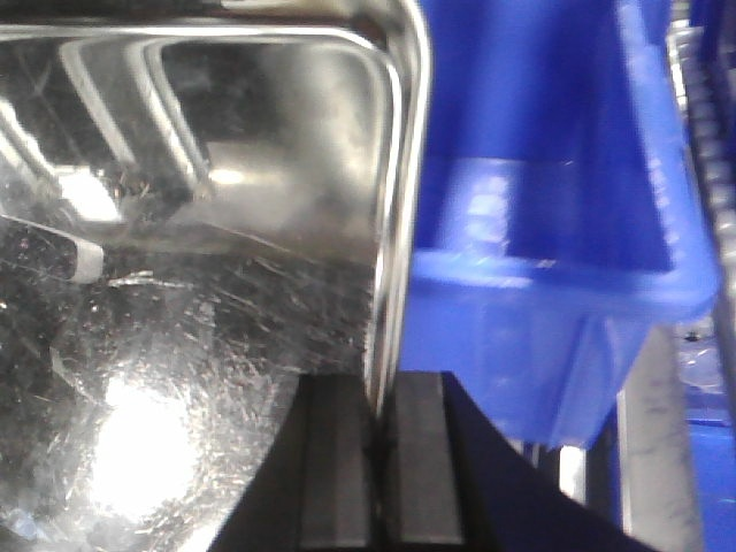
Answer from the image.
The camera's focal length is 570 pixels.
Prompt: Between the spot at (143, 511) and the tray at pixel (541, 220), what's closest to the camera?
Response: The spot at (143, 511), it seems.

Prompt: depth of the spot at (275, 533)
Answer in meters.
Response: It's 0.074 m away.

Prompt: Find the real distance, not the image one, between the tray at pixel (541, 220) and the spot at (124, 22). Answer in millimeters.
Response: 398 mm or so.

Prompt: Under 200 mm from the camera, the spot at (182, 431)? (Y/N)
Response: Y.

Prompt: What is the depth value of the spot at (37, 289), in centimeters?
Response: Depth: 19.2 cm.

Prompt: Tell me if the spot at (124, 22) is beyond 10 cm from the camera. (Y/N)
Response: Y.

